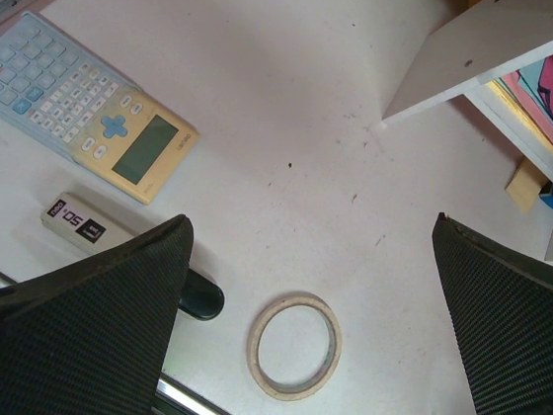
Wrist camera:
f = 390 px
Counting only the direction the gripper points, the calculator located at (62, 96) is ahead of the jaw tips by 6.4 inches.
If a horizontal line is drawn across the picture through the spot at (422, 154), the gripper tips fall below it.
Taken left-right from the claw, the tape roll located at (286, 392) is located 1.0 inches to the left.
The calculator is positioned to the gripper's left.
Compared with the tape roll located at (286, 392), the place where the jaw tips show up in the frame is higher.
